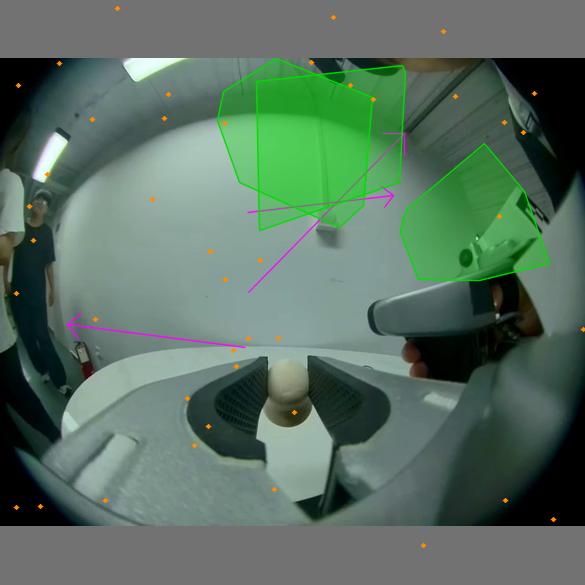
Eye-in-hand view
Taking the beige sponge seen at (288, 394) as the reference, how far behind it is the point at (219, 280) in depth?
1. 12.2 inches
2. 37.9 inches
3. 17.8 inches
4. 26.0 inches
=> 3.
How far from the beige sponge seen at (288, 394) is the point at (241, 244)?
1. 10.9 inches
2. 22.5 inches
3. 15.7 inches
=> 2.
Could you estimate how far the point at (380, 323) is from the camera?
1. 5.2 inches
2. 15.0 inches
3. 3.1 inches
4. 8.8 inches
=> 3.
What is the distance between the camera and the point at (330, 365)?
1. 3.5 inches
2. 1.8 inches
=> 1.
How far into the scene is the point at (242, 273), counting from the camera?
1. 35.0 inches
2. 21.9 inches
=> 2.
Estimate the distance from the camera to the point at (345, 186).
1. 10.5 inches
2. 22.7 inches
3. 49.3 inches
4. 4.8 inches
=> 2.
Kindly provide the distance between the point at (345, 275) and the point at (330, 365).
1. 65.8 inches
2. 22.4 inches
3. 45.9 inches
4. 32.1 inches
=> 2.
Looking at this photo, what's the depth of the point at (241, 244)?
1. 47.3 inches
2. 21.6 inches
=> 2.
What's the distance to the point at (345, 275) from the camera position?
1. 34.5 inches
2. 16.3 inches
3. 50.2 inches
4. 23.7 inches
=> 4.
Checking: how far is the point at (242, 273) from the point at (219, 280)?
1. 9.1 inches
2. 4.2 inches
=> 2.
